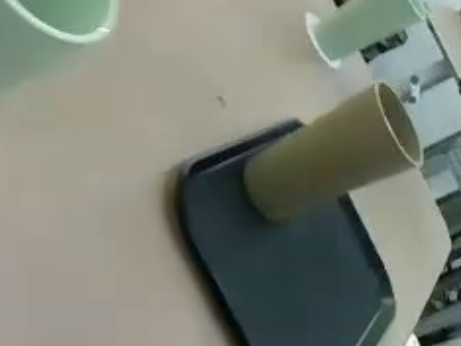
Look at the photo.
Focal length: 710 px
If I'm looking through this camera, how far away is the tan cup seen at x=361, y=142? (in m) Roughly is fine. 0.62 meters
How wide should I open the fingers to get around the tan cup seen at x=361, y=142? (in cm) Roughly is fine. 7 centimeters
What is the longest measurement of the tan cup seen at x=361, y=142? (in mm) 171 millimeters
